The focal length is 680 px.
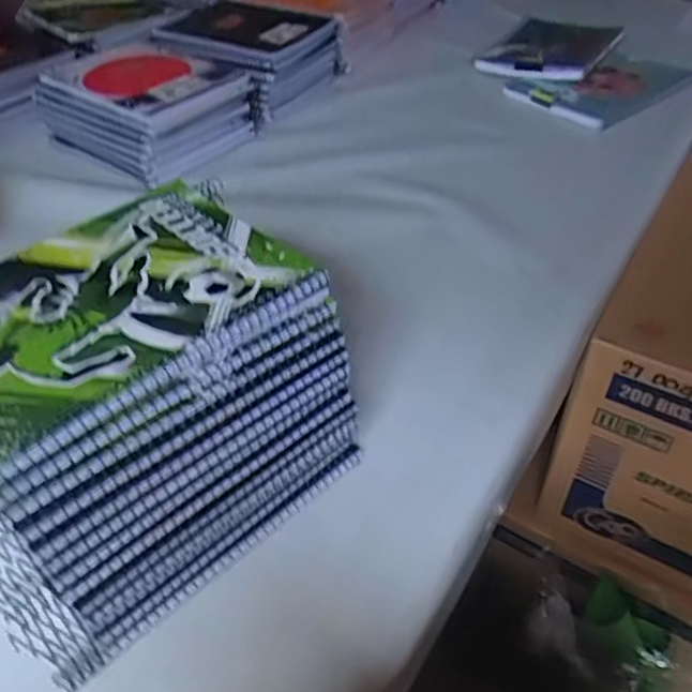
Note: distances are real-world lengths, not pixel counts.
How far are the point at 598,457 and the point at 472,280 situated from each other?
0.761ft

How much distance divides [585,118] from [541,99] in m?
0.075

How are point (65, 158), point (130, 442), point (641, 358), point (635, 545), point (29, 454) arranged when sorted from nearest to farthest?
point (29, 454), point (130, 442), point (641, 358), point (635, 545), point (65, 158)

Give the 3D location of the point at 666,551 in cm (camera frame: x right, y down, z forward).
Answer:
(34.5, 22.0, 72.6)

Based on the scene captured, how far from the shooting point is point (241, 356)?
1.160 ft

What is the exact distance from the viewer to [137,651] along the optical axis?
367 millimetres

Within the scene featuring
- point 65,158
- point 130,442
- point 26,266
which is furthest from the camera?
point 65,158

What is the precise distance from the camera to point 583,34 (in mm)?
1043

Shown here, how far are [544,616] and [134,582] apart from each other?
0.556m

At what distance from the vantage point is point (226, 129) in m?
0.797

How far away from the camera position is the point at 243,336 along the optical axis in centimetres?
35.3

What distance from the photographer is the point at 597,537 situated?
76.4 cm

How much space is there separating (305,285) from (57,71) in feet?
1.957

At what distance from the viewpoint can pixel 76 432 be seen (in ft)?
0.990

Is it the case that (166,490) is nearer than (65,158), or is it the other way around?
(166,490)

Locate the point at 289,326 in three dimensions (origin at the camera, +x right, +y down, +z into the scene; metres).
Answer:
(-0.031, -0.011, 0.368)

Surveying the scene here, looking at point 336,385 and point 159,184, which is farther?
point 159,184

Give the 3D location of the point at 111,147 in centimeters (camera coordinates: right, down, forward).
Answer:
(-25.6, -21.7, 73.9)

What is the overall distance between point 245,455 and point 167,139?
0.480 meters

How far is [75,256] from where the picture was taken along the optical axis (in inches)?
15.62

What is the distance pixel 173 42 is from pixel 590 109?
525 mm

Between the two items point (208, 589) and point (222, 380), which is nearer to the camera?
point (222, 380)

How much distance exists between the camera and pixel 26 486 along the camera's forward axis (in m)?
0.297
